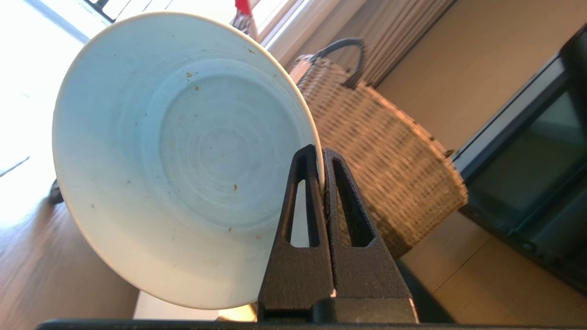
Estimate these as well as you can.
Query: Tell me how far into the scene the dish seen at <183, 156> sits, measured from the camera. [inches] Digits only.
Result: 7.2
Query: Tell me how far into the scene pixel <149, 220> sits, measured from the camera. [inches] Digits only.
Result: 6.9
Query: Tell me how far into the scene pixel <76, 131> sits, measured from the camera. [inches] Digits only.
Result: 5.7
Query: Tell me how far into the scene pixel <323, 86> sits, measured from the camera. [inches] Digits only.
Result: 20.5
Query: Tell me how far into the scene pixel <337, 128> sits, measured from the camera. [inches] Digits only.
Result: 19.9
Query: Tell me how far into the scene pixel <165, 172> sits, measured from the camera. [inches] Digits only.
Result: 7.2
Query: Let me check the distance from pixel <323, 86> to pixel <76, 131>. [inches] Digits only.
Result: 16.8
